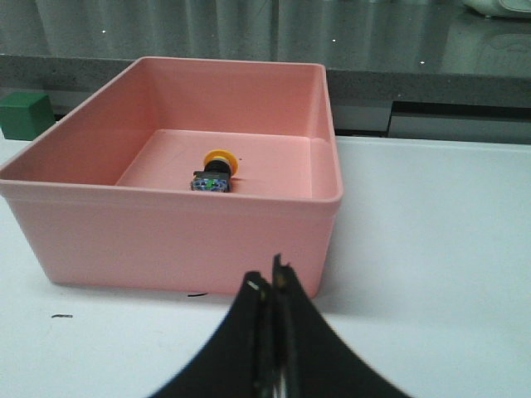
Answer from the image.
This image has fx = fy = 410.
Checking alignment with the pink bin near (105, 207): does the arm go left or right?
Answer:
left
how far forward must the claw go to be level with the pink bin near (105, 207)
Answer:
15.9 cm
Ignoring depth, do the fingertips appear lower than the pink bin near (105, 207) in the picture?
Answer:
yes
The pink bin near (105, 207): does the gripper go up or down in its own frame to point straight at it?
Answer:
down
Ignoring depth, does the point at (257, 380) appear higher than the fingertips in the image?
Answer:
no
